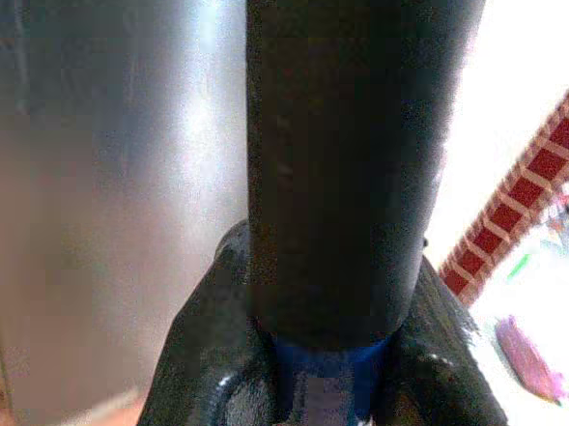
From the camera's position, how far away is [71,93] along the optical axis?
39.4 cm

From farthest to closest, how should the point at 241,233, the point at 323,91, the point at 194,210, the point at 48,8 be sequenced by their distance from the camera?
the point at 194,210
the point at 48,8
the point at 241,233
the point at 323,91

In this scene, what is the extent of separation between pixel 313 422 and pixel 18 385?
27.22 inches

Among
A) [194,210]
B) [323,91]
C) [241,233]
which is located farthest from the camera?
[194,210]

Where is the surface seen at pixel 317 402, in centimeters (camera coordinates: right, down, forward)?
(0.5, 3.1, 6.6)

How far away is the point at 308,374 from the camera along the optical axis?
63 millimetres

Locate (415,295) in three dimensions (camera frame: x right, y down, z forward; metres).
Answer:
(0.022, 0.014, 0.067)

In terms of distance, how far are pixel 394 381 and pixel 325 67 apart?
5.0 cm

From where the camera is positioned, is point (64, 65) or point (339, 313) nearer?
point (339, 313)

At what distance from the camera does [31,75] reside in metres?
0.36

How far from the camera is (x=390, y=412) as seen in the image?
66 millimetres

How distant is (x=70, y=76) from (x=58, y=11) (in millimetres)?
61

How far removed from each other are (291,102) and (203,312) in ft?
0.12

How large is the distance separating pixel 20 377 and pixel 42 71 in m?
0.46

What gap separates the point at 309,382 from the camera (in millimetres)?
64

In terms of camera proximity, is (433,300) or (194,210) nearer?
(433,300)

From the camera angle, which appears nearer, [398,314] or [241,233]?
[398,314]

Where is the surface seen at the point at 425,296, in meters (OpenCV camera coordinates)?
(0.024, 0.014, 0.067)

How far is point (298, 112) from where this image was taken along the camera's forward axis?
5.3 centimetres

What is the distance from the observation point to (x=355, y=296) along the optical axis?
2.18 inches

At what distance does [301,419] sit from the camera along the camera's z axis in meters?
0.07

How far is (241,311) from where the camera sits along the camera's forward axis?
0.208 feet
